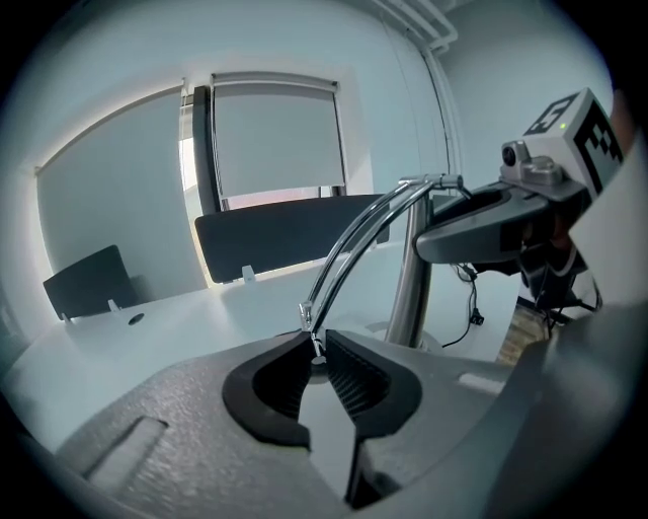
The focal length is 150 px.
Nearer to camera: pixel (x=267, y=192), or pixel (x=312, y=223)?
Pixel (x=312, y=223)
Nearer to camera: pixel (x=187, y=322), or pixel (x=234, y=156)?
Pixel (x=187, y=322)
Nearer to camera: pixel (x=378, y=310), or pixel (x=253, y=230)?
Pixel (x=378, y=310)
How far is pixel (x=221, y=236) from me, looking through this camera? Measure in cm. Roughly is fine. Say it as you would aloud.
Forty-four centimetres
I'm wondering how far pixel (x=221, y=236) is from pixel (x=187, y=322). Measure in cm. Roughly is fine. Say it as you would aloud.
Twenty-eight centimetres
